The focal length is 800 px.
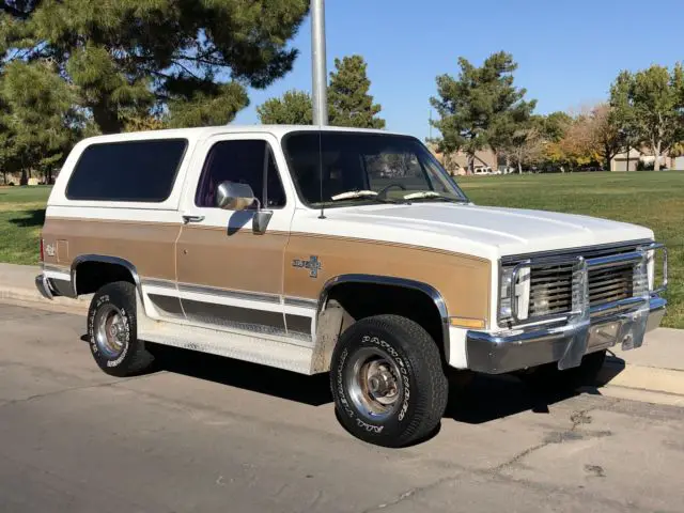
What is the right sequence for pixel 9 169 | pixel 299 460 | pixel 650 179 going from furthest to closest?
pixel 9 169 → pixel 650 179 → pixel 299 460

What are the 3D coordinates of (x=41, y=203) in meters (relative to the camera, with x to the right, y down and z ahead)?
(-14.13, -2.48, 37.47)

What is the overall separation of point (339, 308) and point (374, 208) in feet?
2.56

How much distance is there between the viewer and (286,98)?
7850 cm

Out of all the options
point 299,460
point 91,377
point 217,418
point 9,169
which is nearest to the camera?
point 299,460

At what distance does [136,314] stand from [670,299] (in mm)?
6246

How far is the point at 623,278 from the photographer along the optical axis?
5.36 meters

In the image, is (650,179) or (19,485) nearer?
(19,485)

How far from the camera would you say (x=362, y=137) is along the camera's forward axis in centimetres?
637

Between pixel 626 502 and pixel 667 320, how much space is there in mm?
4765

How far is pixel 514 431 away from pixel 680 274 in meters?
6.44

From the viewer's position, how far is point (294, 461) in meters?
4.96

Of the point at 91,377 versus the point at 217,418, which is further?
the point at 91,377

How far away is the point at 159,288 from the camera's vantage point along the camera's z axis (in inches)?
256

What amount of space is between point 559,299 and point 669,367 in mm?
2281

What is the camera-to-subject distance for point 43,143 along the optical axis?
17.4 m

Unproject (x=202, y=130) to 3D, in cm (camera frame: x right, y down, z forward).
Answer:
(-113, -102, 648)

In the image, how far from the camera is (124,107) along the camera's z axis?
17.2 metres

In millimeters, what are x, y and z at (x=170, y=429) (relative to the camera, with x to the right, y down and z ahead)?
(-1215, 1223, 5652)

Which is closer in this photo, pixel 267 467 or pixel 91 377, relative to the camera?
pixel 267 467

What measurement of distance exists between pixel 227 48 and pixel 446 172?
12421 mm

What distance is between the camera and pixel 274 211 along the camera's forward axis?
18.7ft

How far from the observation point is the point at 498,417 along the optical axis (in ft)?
19.4
